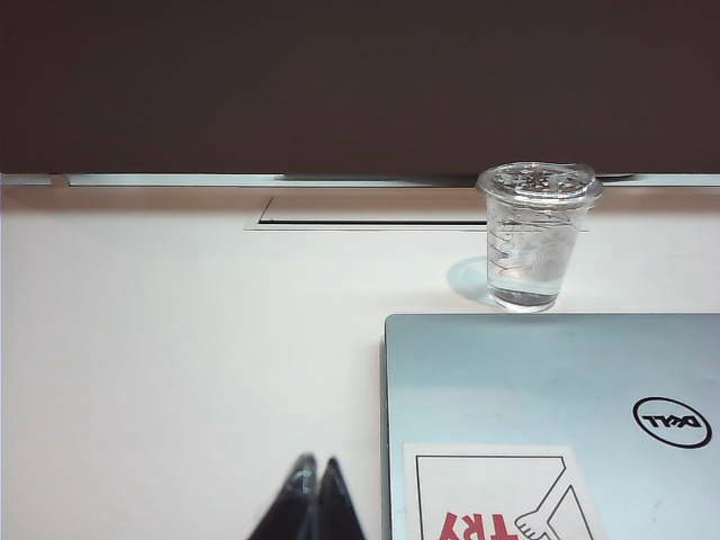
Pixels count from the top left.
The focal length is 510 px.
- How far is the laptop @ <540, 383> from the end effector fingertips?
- 0.264 m
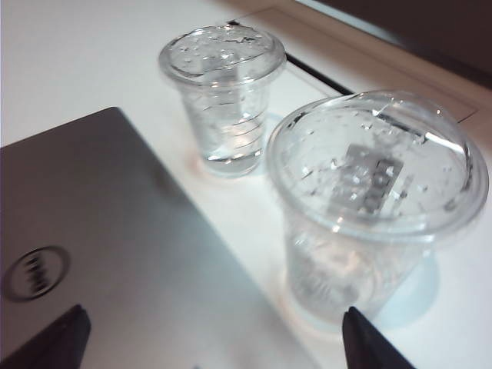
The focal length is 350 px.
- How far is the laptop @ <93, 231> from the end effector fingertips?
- 0.200 m
